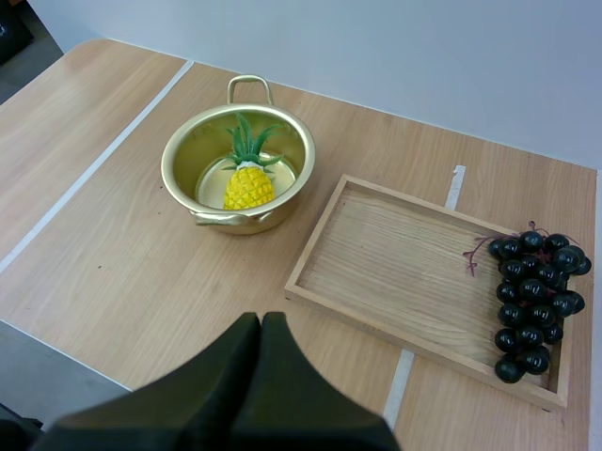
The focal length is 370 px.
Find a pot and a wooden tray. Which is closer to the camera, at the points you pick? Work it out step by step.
Pot: pixel (195, 178), depth ≈ 44.6 cm
Wooden tray: pixel (381, 265), depth ≈ 38.9 cm
Compare the depths: 38.9 < 44.6
Closer to the camera: wooden tray
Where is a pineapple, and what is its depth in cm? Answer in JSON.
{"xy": [249, 190], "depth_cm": 38.4}
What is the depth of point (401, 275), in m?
0.382
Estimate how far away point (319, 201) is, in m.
0.445
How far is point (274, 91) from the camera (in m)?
0.553
